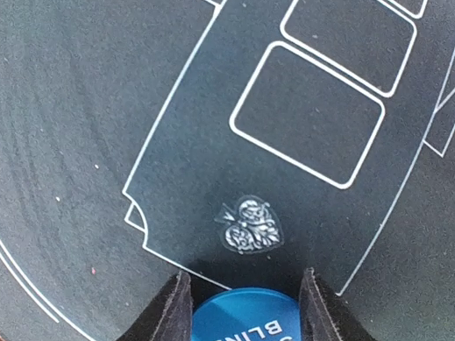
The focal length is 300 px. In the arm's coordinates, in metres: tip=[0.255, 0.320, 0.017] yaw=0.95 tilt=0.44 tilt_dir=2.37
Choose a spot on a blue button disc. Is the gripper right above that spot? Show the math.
Blue button disc: pixel (245, 323)
Spot straight below the gripper: (246, 287)
Error right in the picture ≈ -0.002 m
Error up in the picture ≈ -0.011 m
Picture right, in the arm's axes = (cos(yaw), sin(yaw)) = (cos(0.95), sin(0.95)) = (0.582, 0.813)
Picture up, in the arm's axes = (-sin(yaw), cos(yaw)) = (-0.813, 0.582)
Move = error right × picture right + error up × picture up = -0.002 × (0.582, 0.813) + (-0.011) × (-0.813, 0.582) = (0.008, -0.008) m
Target = tip + move = (0.255, 0.320) + (0.008, -0.008) = (0.263, 0.312) m
Length of the move = √(0.008² + (-0.008)²) = 0.011 m
Lined up (within 0.02 m)? 0.011 < 0.02, so yes
